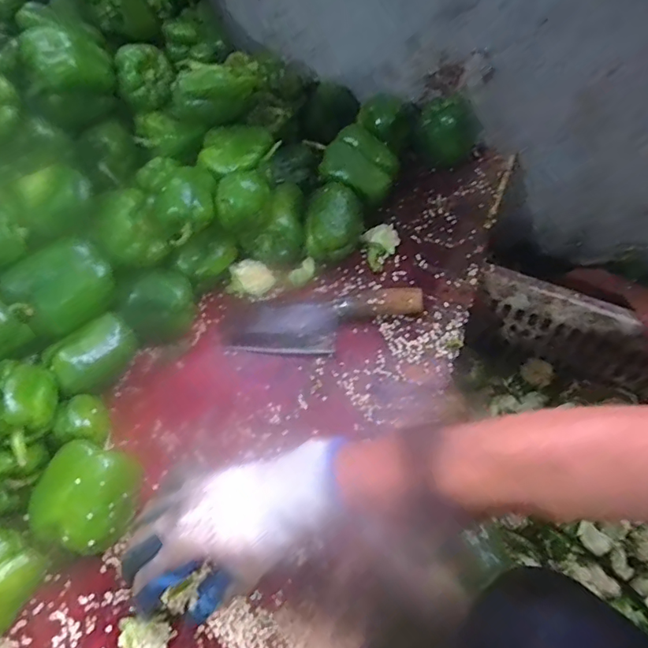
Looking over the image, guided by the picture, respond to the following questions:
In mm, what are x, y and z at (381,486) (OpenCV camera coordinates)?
(36, 100, 306)

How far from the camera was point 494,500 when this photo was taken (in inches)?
11.19

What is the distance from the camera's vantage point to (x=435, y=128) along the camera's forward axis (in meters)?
0.63

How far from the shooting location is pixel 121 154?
0.54m

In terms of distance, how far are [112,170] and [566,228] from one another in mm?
679

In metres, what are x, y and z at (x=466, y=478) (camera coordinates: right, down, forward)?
(0.083, 0.090, 0.290)

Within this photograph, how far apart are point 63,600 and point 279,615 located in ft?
0.62

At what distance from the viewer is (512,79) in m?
0.61

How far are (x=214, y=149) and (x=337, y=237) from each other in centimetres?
16.6

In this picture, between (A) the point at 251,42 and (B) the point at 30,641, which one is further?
(A) the point at 251,42

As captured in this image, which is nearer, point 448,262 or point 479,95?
point 448,262

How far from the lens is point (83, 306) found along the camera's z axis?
19.42 inches

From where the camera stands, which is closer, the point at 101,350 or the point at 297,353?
the point at 101,350

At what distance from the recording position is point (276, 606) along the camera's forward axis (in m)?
0.41

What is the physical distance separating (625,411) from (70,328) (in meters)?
0.47

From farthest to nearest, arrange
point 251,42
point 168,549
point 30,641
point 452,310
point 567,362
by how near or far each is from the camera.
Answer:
1. point 251,42
2. point 567,362
3. point 452,310
4. point 30,641
5. point 168,549

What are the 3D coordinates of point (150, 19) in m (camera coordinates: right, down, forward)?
(-0.215, -0.379, 0.612)

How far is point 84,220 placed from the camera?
47.3 cm

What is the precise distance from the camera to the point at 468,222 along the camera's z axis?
61.9cm

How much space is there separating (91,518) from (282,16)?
0.66 meters

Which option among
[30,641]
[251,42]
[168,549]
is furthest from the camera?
[251,42]

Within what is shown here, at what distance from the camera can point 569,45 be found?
0.54 m

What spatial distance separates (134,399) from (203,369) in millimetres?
79
